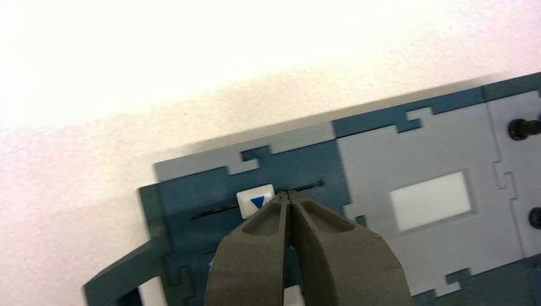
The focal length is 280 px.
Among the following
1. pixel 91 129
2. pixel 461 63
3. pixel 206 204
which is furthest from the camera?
pixel 461 63

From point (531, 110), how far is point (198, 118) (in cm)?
23.0

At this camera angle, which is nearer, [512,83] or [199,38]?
[512,83]

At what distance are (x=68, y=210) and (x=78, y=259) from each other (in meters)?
0.039

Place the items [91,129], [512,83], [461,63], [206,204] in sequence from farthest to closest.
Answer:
1. [461,63]
2. [91,129]
3. [512,83]
4. [206,204]

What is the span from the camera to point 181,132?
0.228 metres

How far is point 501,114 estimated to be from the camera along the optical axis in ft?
0.554

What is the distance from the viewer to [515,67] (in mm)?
268

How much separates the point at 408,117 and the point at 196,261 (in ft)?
0.472

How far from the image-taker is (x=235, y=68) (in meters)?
0.234

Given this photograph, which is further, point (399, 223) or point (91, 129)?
point (91, 129)

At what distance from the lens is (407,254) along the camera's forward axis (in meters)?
0.159

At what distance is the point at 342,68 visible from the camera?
0.246m

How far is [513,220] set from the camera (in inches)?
6.60

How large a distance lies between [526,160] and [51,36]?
1.147 ft

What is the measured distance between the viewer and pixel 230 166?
0.148 m

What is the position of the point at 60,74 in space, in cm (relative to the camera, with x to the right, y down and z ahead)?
(-16.6, -6.4, 21.7)

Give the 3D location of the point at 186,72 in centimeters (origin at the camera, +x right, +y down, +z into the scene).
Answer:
(-6.9, -6.9, 22.9)

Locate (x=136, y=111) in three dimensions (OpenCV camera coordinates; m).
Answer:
(-0.108, -0.035, 0.224)

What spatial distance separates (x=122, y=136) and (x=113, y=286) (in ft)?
0.403

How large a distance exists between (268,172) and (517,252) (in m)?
0.161

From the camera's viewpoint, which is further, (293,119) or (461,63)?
(461,63)

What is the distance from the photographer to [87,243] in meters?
0.217
